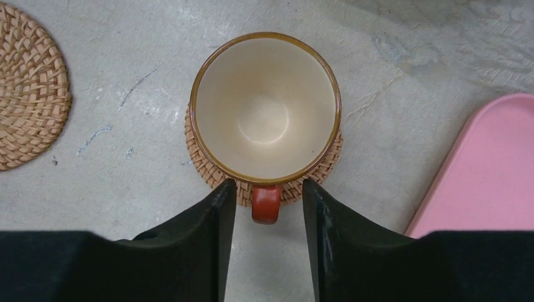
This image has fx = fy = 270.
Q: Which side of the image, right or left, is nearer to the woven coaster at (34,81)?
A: left
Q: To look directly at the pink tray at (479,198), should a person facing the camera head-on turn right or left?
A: left
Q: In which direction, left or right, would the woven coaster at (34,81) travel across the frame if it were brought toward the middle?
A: right
